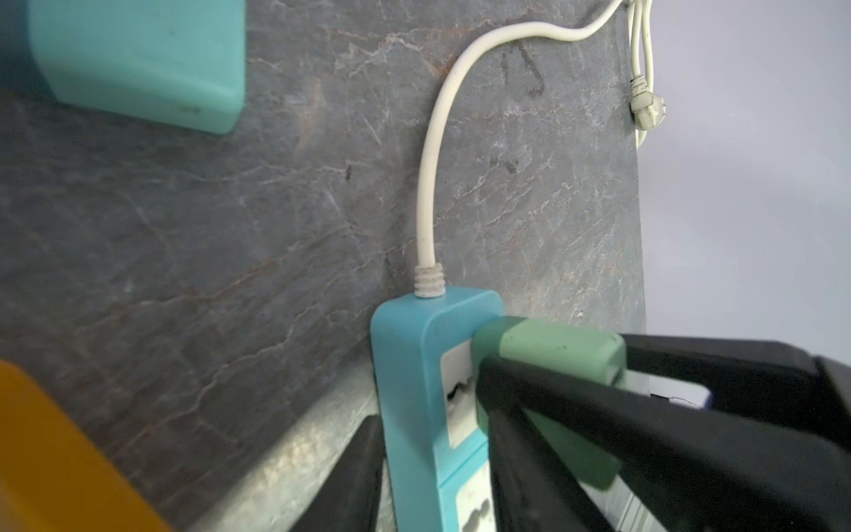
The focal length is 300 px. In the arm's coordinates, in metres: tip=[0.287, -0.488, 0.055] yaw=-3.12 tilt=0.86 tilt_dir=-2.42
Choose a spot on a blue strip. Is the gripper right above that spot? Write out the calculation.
Blue strip: at (406, 390)
Going straight down, the gripper lands at: (406, 421)
Gap right in the image ~ 0.002 m
Gap up in the image ~ 0.008 m
Image right, in the arm's axes = (cos(yaw), sin(yaw)) = (cos(-3.12), sin(-3.12)) = (-1.000, -0.022)
Image up, in the arm's axes = (-sin(yaw), cos(yaw)) = (0.022, -1.000)
Move = gap right * image right + gap up * image up = 0.002 * (-1.000, -0.022) + 0.008 * (0.022, -1.000) = (-0.002, -0.008) m
Goal = tip + move = (0.287, -0.488) + (-0.002, -0.008) = (0.285, -0.496) m
Distance to move = sqrt((-0.002)**2 + (-0.008)**2) = 0.008 m
Lined up (within 0.02 m)? 0.008 < 0.02, so yes
